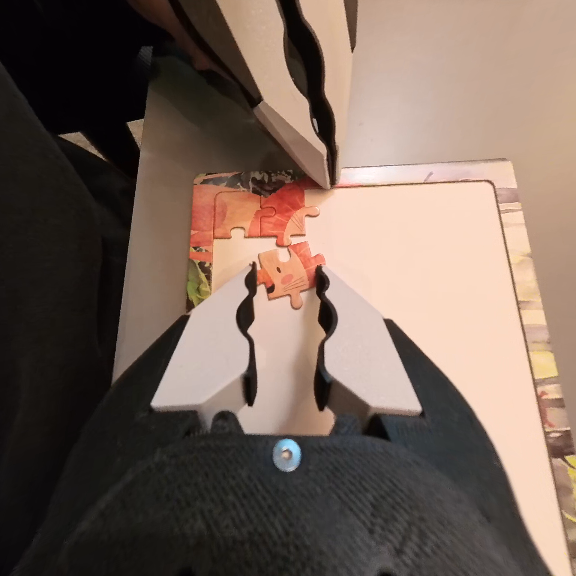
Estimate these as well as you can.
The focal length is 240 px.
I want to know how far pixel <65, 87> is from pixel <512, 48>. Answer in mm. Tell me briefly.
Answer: approx 358 mm
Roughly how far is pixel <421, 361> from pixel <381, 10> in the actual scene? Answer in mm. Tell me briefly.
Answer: Straight line: 279 mm.
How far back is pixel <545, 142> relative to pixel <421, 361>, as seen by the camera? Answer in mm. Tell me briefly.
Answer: Something like 90 mm.
